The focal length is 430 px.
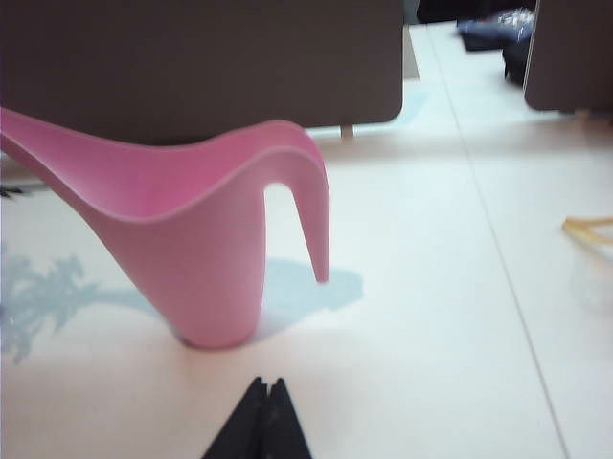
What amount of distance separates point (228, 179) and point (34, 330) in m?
0.365

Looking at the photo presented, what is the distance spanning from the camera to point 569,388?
37.7 centimetres

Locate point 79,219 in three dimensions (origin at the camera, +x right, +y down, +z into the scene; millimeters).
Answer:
(-373, -14, 701)

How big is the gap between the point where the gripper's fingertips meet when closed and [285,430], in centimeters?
1.6

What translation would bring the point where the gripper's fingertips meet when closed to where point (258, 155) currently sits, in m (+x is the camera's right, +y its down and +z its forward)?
(-0.031, -0.092, 0.230)

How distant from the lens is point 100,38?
746 millimetres

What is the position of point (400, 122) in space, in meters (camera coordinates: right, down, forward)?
(0.170, -0.202, 0.834)

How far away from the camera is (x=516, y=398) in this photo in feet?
1.235

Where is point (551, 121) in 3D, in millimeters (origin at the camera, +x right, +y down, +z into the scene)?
(417, -185, 763)

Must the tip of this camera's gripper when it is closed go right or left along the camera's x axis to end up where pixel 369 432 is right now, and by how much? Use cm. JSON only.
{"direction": "right", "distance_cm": 5.7}

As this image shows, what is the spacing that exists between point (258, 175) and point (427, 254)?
0.914 ft

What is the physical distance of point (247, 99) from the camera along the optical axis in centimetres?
78.8

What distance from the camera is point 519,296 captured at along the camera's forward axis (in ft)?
1.524

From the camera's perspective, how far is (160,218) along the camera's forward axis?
12.86 inches

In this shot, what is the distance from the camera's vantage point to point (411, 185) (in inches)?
25.99

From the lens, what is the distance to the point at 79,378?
0.452m

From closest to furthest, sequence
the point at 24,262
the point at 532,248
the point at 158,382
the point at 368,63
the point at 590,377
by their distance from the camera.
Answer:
the point at 590,377
the point at 158,382
the point at 532,248
the point at 24,262
the point at 368,63

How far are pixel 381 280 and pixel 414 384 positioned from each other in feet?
0.451

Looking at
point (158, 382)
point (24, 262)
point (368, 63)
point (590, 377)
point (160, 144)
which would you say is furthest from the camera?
point (160, 144)

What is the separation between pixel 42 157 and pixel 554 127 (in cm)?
75.1

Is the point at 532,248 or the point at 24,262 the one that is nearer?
the point at 532,248

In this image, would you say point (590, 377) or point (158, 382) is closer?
point (590, 377)

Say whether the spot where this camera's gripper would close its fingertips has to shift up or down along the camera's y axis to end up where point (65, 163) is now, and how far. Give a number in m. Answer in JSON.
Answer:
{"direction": "up", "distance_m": 0.091}

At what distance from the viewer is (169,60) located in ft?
2.485

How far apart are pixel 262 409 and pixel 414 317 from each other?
15.41 inches

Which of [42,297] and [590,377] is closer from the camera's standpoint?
[590,377]

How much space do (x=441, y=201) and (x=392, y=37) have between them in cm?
28.0
